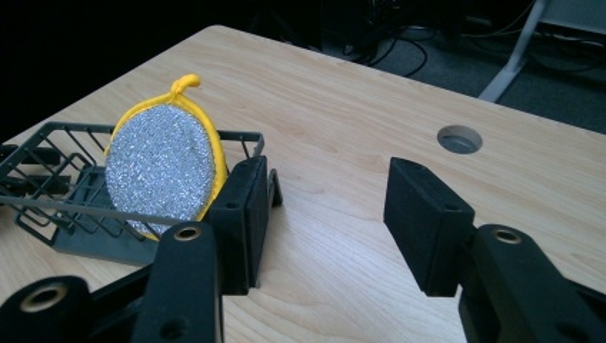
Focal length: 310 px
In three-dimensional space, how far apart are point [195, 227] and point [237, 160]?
31.9 cm
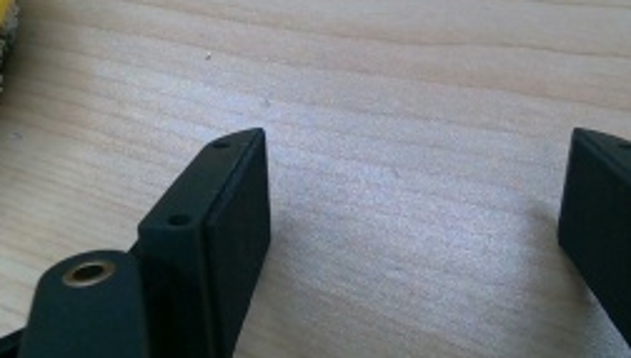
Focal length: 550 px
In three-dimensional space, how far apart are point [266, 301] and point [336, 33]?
6.6 cm
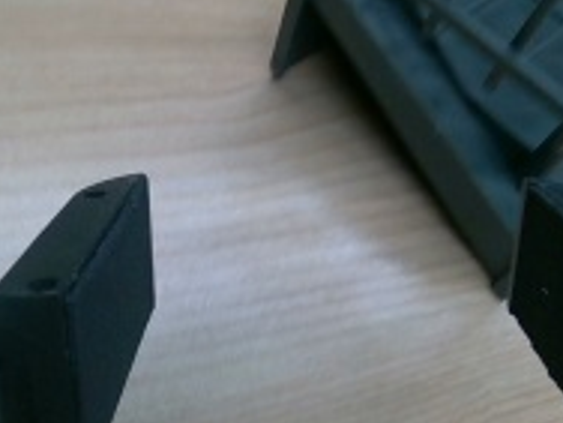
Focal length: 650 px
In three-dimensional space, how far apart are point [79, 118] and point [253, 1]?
7.4 cm
